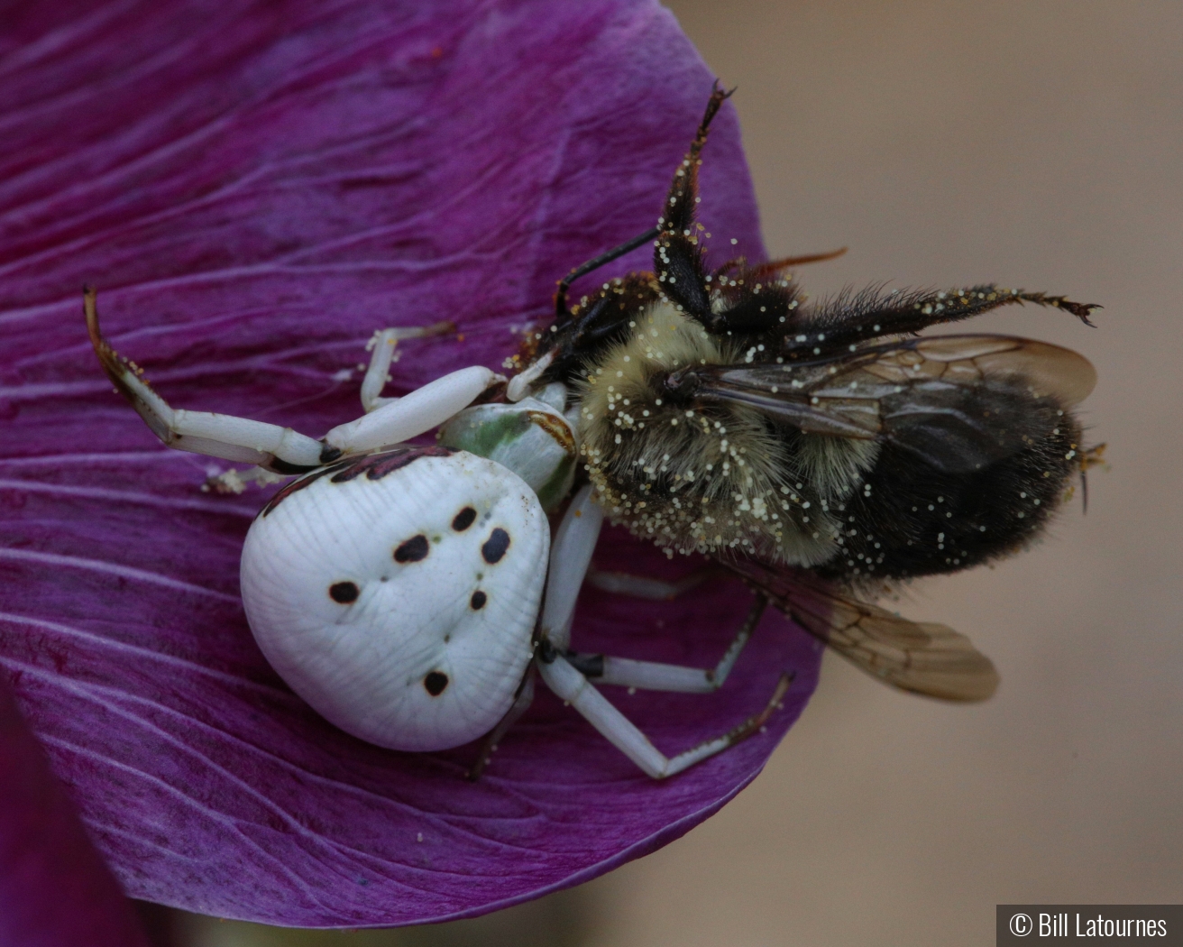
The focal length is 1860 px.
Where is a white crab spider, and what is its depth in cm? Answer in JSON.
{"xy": [426, 560], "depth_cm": 4.6}
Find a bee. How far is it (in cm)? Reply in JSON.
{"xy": [815, 434], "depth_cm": 4.7}
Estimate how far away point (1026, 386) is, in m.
0.05
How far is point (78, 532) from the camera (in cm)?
4.9
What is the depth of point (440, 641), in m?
0.05
